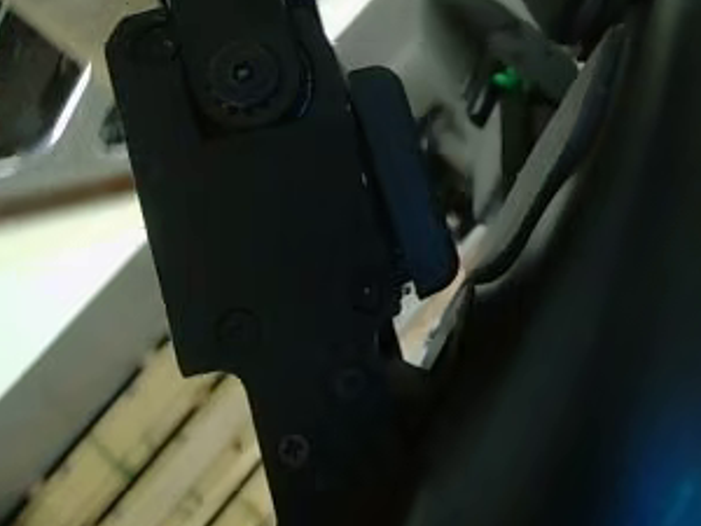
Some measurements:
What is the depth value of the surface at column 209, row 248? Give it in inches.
approximately 3.0 in
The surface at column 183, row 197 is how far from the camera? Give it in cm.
approximately 7.5 cm
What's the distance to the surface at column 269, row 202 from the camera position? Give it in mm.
approximately 75 mm
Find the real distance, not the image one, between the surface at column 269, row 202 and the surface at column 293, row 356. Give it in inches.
approximately 0.6 in
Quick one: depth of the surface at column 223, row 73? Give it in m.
approximately 0.073 m
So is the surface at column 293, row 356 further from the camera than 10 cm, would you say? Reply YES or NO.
NO
